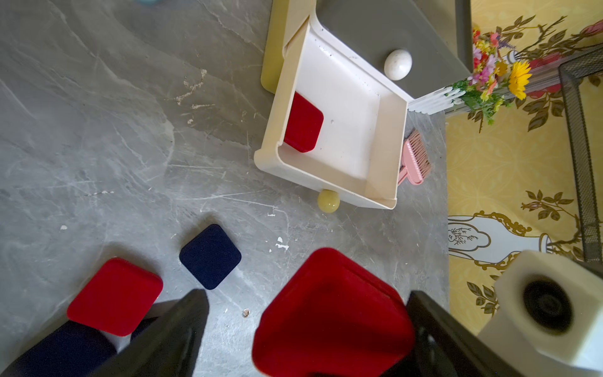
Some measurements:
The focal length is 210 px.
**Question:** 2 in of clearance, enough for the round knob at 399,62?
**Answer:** Yes

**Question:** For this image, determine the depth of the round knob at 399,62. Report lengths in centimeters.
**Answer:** 23

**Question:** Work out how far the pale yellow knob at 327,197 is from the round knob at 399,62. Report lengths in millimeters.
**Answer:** 160

